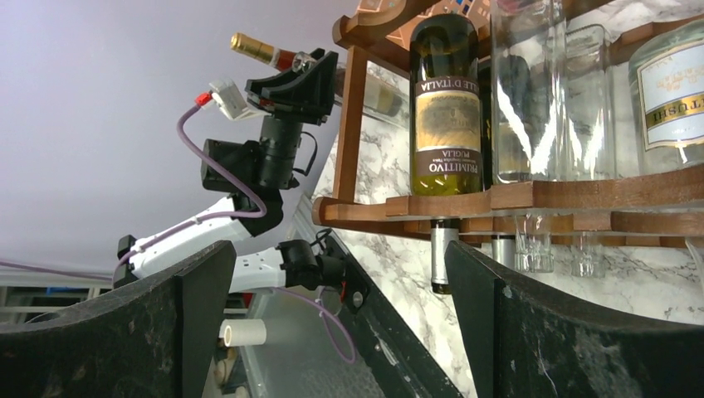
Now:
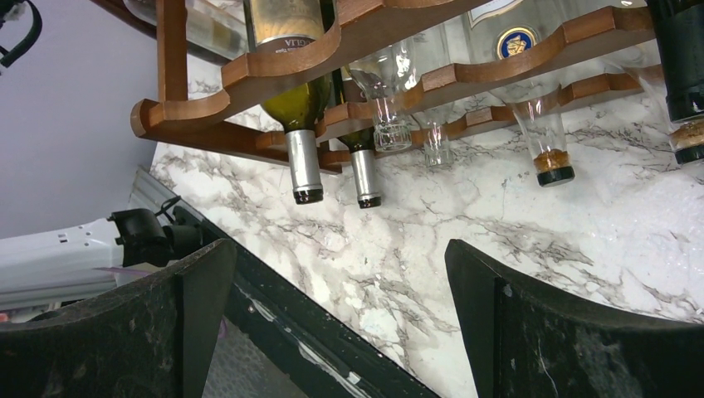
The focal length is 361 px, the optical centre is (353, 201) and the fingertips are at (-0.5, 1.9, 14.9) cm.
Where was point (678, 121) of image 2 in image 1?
out of view
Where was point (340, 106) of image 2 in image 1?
[486, 217]
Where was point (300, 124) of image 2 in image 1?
[446, 224]
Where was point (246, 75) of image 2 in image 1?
[405, 214]
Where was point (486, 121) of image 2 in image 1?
[651, 244]
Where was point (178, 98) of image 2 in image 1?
[347, 192]
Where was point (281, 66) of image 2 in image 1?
[436, 209]
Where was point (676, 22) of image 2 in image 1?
out of view
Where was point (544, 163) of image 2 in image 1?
out of view
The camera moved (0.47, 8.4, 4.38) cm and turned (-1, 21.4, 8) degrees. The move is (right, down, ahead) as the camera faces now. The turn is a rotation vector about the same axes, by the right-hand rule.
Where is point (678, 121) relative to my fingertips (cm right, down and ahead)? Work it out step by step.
Match in image 1: out of view, so can't triangulate
Depth ~ 20.2 cm
Right of the camera ~ 18.4 cm
Down from the camera ~ -4.5 cm
From the fingertips = (right, down, depth) - fingertips = (18.4, -4.5, 20.2) - (-0.5, 1.9, 14.9) = (18.9, -6.4, 5.3) cm
Would the fingertips close on that exact spot? no
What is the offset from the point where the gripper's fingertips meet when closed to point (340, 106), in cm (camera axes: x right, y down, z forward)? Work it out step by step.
Match in image 1: (486, 217)
Lens distortion: small
Corrected for the turn = (486, 217) rotated by (1, -21.4, -8) degrees = (346, 201)
Disparity in y = 201 - 106 = 95 px
Pixels from centre = 201 - 201 = 0 px
Depth = (focal length * move down - pixels from centre * move ahead) / disparity = (361 * 8.4 - 0 * 4.38) / 95 = (3032.4 - 0) / 95 = 3032.4 / 95 = 31.9 cm
Right of the camera = (x - centre x) * depth / focal length = (340 - 353) * 31.9 / 361 = -1.1 cm
Down from the camera = (y - centre y) * depth / focal length = (106 - 201) * 31.9 / 361 = -8.4 cm
From the fingertips = (right, down, depth) - fingertips = (-1.1, -8.4, 31.9) - (-0.5, 1.9, 14.9) = (-0.6, -10.3, 17.0) cm
Would the fingertips close on that exact spot? no
